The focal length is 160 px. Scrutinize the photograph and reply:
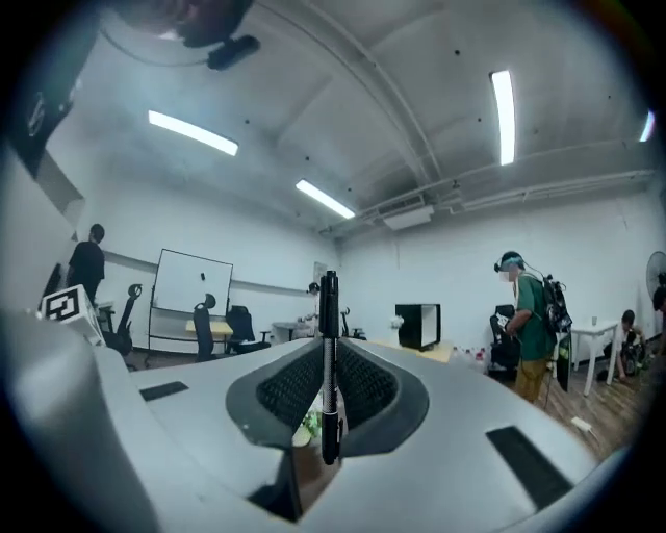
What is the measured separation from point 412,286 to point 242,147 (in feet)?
13.245

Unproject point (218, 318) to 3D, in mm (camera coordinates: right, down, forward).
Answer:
(-1973, 946, 2264)

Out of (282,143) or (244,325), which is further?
(244,325)

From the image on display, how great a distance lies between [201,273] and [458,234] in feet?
15.310

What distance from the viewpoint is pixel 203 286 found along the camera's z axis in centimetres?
214.2

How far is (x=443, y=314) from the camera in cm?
246.2

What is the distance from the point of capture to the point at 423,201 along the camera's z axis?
243.8 centimetres

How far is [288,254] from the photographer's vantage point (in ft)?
11.711

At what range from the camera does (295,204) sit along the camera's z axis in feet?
11.390

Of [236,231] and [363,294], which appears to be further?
[363,294]

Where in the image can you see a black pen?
[329,354]

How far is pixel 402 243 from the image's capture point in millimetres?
3417

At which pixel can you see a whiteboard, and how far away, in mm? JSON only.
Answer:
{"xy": [191, 296], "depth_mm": 1985}

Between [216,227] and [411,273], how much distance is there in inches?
156.39

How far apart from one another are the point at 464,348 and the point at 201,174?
225.74 inches

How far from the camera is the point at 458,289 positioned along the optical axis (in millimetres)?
2373

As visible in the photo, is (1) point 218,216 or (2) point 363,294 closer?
(1) point 218,216

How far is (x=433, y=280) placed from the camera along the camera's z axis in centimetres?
275.7

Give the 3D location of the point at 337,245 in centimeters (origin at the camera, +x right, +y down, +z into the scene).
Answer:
(13.9, -54.5, 477.8)
